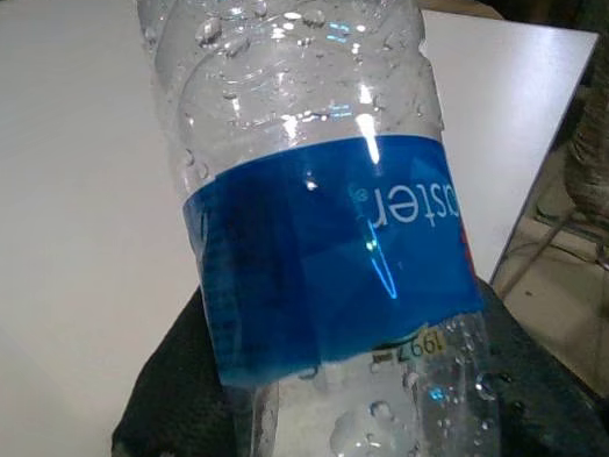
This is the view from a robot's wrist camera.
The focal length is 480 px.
If I'm looking through this camera, how far away is pixel (x=234, y=179)? A rough figure will do. Reply in plain English.
Answer: Looks like 6 centimeters.
If I'm looking through this camera, how far away is pixel (x=473, y=285)? A rough figure will do. Reply in plain English.
Answer: Looks like 7 centimeters.
If I'm looking through this camera, how far away is pixel (x=407, y=281)? A rough figure will do. Reply in plain English.
Answer: Looks like 6 centimeters.
If I'm looking through this camera, how far away is pixel (x=428, y=237)? A rough figure will do. Reply in plain English.
Answer: Looks like 6 centimeters.
